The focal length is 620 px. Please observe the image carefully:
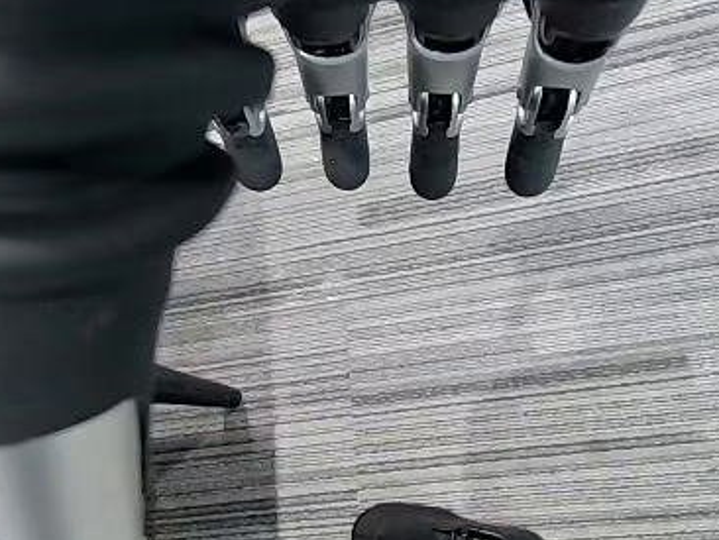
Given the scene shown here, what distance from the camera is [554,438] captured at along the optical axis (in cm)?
55.0

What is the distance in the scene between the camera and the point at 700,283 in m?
0.556

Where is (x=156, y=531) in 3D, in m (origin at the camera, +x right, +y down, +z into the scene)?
(-0.214, 0.277, 0.644)

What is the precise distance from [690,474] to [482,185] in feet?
1.105

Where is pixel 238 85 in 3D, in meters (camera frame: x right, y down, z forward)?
(-0.013, -0.020, 0.071)

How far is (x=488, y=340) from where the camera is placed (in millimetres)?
598

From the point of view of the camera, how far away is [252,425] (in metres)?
0.649

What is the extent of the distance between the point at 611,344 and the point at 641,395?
0.172 ft

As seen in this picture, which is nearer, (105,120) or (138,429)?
(105,120)

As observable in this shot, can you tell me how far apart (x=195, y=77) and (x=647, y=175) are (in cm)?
62.0

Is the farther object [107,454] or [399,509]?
[399,509]

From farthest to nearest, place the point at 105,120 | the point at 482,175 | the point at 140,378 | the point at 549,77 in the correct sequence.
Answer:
the point at 482,175, the point at 549,77, the point at 140,378, the point at 105,120

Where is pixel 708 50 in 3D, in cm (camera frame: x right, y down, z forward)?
(34.6, -21.6, 62.4)

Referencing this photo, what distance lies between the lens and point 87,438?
0.227 ft

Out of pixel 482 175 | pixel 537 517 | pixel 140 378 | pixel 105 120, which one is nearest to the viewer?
pixel 105 120

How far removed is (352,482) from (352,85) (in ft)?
1.648

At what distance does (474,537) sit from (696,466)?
0.200m

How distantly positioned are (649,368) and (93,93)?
22.76 inches

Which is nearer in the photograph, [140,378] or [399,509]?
[140,378]

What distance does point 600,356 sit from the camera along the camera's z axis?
1.840ft

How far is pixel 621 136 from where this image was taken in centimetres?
62.2

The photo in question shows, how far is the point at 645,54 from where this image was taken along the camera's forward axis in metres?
0.642

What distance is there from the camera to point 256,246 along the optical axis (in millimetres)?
715
